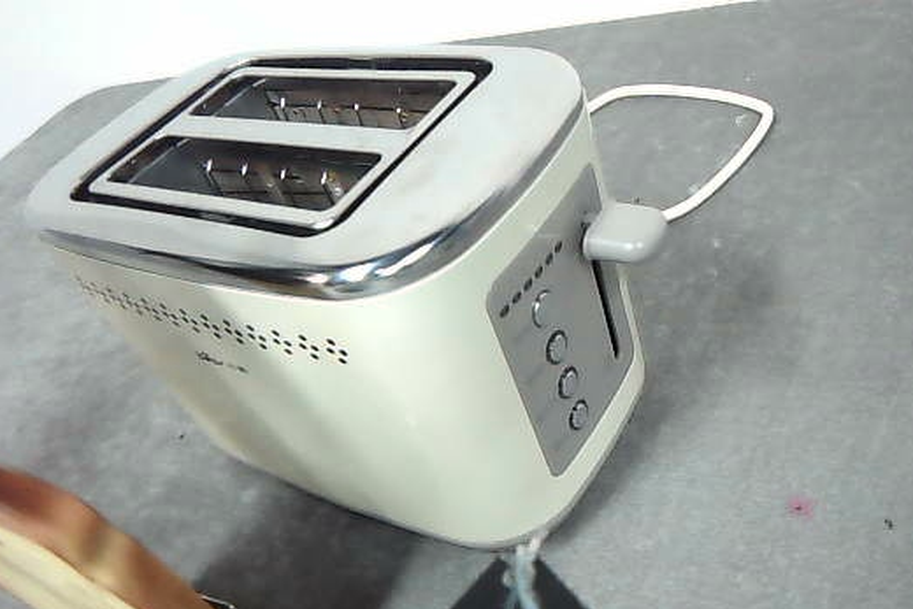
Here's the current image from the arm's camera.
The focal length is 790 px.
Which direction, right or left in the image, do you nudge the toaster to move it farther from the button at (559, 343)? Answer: left
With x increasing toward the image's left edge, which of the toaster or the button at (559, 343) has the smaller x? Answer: the button
